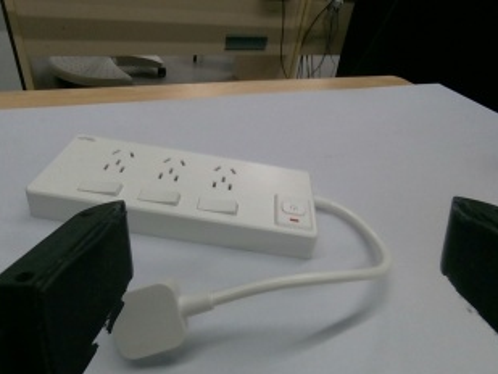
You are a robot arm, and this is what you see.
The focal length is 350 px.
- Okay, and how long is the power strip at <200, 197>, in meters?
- Somewhere around 0.209 meters.
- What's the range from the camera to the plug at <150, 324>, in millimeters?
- Looks like 181 millimeters.
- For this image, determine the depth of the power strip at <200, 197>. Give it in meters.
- Close to 0.270 meters.
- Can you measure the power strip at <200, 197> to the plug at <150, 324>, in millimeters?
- ~112 millimeters
